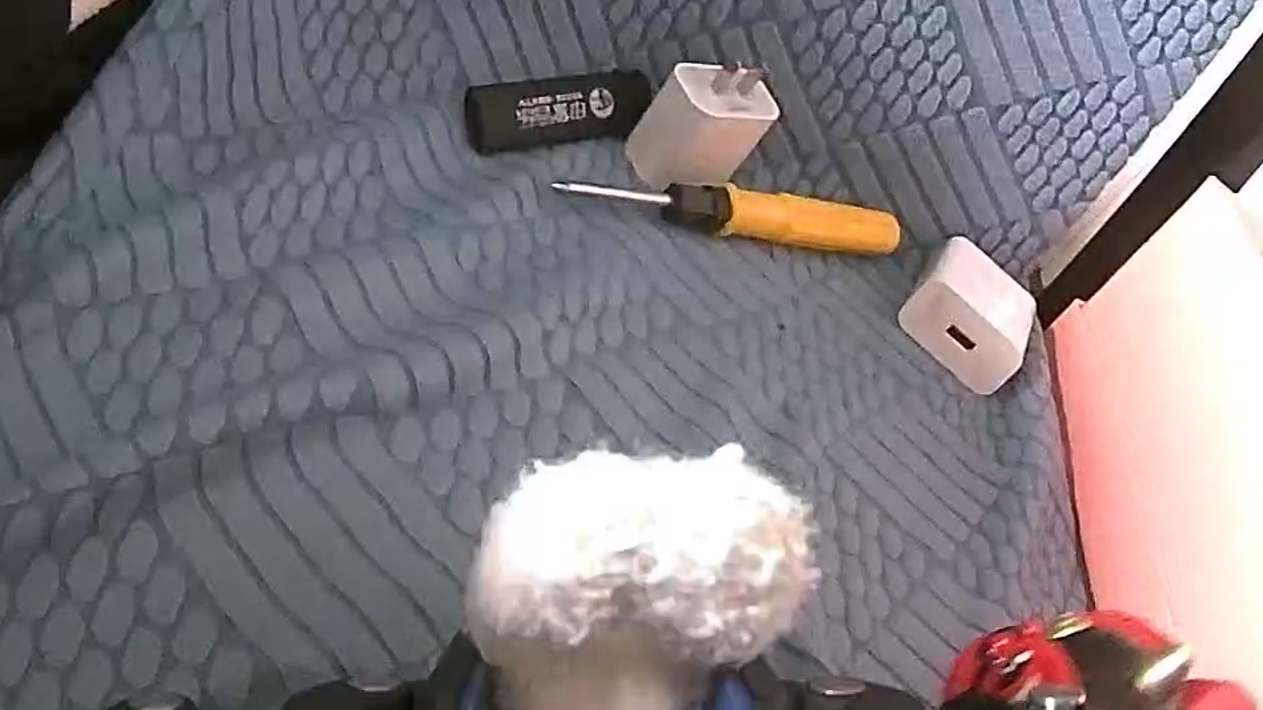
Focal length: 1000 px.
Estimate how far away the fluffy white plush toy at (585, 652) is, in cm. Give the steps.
Real size ≈ 3.5 cm
Endpoints: (477, 652), (765, 652)
Apparent size = 765 - 477 = 288 px
Distance = focal length · real size / apparent size = 1000 · 3.5 / 288 = 12.2 cm
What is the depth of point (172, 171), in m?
0.255
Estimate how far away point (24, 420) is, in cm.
19.7
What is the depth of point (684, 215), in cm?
35.5
